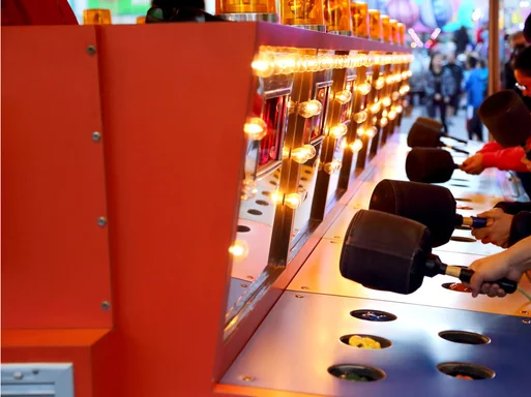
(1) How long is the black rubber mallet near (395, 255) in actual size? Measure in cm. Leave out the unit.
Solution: 34
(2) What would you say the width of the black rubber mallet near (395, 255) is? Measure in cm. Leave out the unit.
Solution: 14
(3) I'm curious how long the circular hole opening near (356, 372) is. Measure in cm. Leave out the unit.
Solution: 11
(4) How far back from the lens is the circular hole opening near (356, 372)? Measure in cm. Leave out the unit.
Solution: 236
